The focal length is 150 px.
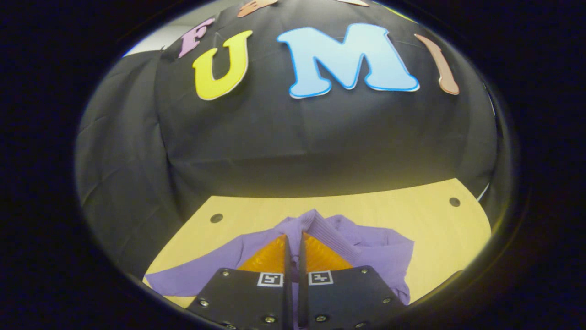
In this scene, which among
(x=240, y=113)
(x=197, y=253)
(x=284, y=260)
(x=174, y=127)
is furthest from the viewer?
(x=174, y=127)

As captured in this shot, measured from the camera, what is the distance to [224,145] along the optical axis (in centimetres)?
49.5

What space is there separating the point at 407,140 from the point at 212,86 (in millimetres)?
675

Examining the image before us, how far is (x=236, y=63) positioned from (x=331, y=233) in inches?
22.74

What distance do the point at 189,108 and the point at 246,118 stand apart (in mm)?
310

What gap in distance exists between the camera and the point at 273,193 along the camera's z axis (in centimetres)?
53.2

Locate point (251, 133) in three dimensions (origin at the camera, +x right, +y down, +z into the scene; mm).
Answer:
(-137, -129, 445)

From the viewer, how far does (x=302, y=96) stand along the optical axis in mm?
354

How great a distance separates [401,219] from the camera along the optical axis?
298mm

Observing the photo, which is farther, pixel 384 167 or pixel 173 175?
pixel 173 175

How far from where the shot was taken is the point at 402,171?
0.374 metres

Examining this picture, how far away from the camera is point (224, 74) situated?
37.0cm

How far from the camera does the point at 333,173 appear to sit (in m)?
0.433

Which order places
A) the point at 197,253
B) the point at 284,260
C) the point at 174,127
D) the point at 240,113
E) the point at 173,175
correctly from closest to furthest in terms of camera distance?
1. the point at 284,260
2. the point at 197,253
3. the point at 240,113
4. the point at 174,127
5. the point at 173,175

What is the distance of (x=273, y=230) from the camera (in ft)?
1.212

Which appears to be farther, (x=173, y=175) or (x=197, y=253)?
(x=173, y=175)

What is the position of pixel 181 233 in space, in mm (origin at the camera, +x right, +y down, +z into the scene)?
(-416, 270, 370)

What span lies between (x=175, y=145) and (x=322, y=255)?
0.818 meters

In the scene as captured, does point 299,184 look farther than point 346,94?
Yes

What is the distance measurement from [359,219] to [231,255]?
355 millimetres

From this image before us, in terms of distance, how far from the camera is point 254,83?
372 millimetres

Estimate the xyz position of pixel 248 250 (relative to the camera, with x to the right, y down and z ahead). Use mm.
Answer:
(-116, 237, 313)

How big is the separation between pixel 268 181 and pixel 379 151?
0.374 metres
